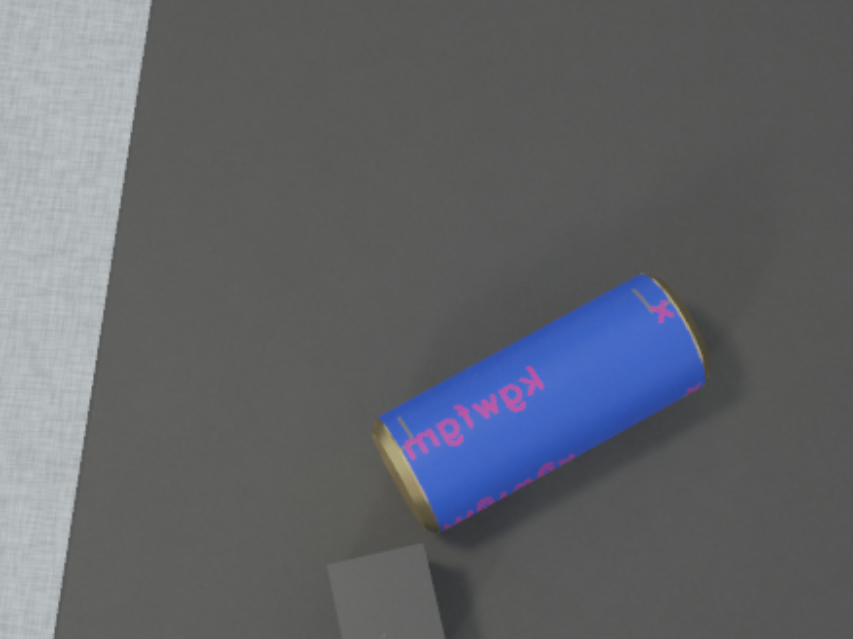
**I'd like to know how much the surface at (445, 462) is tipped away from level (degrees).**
18 deg

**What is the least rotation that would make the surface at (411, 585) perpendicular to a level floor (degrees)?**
90 deg

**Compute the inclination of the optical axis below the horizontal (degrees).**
72 deg

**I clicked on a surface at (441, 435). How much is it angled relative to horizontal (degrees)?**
5 deg

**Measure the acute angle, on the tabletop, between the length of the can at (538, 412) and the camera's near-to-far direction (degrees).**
65 deg

